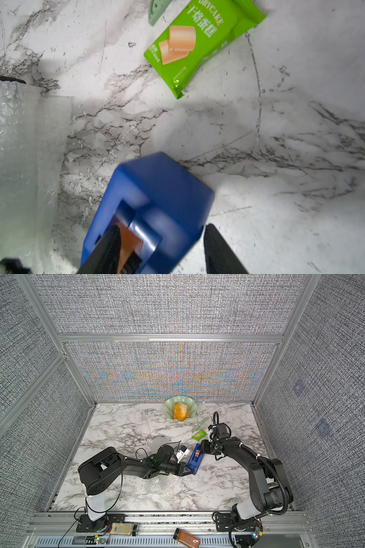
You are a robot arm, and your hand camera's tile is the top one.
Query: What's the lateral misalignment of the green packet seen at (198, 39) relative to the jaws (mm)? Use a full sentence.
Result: For the fingers to line up with the green packet seen at (198, 39), the hand should shift 28 mm right.
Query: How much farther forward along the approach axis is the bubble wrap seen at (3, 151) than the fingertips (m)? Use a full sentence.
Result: The fingertips would draw level with the bubble wrap seen at (3, 151) after a forward move of 0.118 m.
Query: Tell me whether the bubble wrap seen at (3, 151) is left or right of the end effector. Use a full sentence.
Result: For alignment with the bubble wrap seen at (3, 151), the direction of travel is left.
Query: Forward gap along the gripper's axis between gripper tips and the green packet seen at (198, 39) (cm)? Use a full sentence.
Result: To be level with the green packet seen at (198, 39), the gripper must still advance 8.4 cm.
